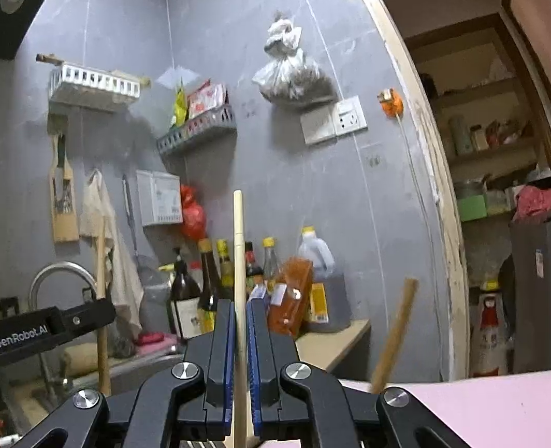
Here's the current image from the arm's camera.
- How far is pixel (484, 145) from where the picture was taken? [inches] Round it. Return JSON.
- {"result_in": 63}
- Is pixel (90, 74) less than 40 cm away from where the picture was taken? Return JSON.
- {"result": false}
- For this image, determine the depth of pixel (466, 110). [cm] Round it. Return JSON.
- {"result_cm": 167}
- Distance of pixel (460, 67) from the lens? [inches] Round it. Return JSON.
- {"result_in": 65}
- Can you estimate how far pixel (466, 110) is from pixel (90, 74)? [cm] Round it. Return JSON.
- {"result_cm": 200}
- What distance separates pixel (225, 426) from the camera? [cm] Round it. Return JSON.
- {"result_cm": 7}
